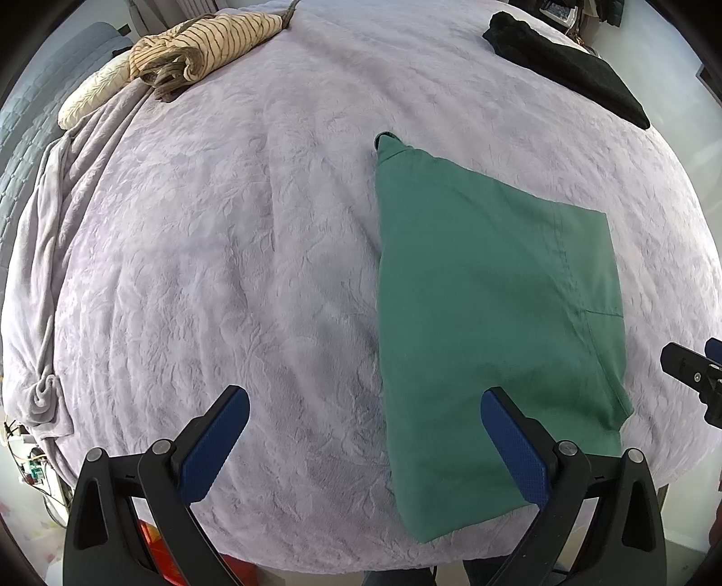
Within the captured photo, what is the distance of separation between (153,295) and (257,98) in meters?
0.390

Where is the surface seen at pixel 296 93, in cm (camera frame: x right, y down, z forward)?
(-11.0, -36.5, 37.3)

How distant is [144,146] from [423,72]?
59.0 centimetres

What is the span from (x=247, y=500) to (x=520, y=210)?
43.6 cm

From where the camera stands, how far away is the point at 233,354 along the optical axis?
286mm

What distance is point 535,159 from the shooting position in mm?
310

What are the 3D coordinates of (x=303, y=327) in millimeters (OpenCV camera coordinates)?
(-59, 22, 287)

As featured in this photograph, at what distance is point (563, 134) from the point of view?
1.055ft

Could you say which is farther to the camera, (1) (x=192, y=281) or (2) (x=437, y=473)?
(1) (x=192, y=281)

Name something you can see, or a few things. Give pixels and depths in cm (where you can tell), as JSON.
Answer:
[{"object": "cream pillow", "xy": [90, 98]}, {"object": "folded black garment", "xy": [568, 67]}, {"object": "grey blanket", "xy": [40, 270]}, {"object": "lilac bedspread", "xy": [234, 252], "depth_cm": 31.8}, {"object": "striped beige garment", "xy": [203, 45]}, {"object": "green garment", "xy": [487, 316], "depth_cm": 23.1}]

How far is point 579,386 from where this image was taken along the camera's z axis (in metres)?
0.207

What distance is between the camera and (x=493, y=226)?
0.817 feet

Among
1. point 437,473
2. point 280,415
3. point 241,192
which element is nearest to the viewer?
point 437,473

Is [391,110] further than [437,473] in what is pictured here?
Yes

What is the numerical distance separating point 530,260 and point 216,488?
0.424 meters

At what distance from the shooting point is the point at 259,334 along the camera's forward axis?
28.9 cm

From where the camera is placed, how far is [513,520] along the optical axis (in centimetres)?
21.0

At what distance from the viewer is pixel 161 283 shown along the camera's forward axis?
0.319 meters
